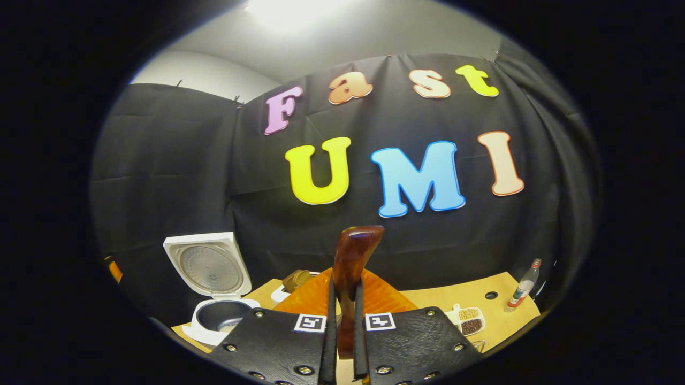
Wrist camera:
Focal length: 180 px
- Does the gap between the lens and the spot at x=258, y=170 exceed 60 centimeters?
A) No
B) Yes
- B
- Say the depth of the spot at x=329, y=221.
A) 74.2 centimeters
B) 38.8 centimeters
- A
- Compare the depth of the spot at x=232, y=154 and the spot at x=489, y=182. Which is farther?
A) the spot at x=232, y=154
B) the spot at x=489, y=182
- A
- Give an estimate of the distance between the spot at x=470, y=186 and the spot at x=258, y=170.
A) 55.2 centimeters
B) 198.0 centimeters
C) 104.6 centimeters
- C
